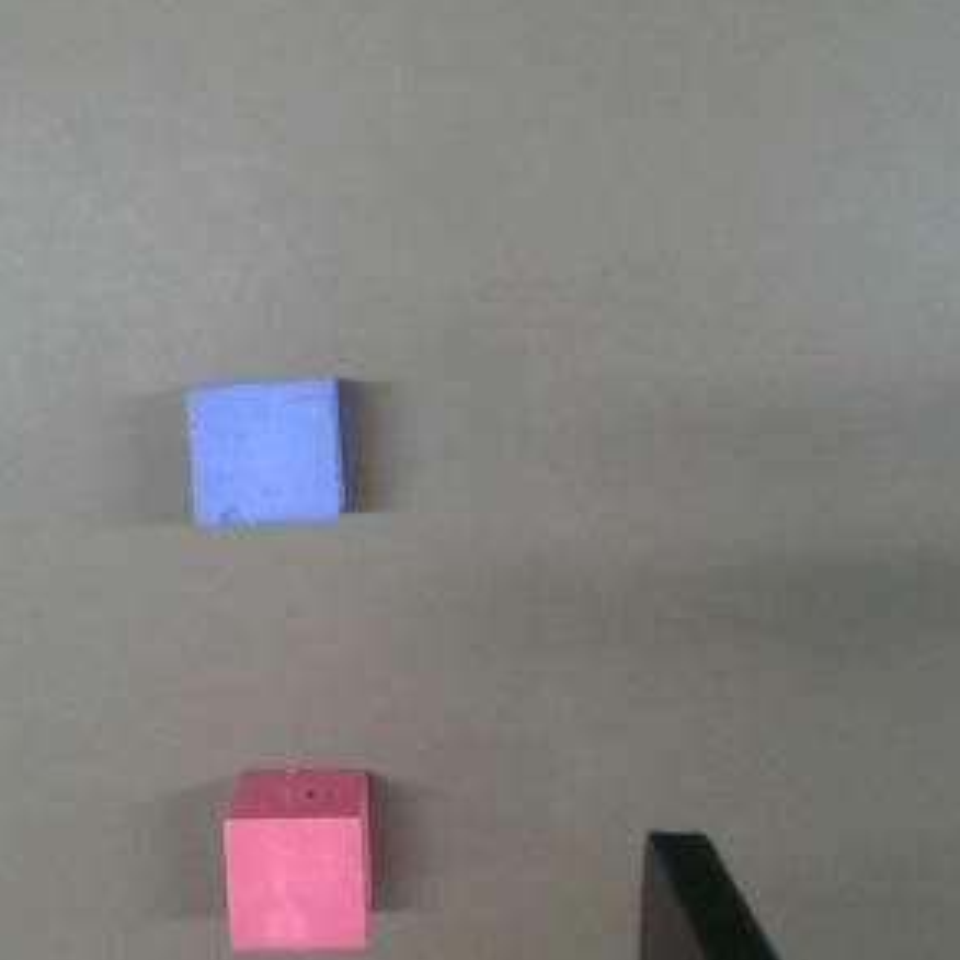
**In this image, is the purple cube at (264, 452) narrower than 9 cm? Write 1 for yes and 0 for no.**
1

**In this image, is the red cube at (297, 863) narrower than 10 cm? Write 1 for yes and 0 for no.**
1

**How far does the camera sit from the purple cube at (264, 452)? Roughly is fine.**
Roughly 53 cm

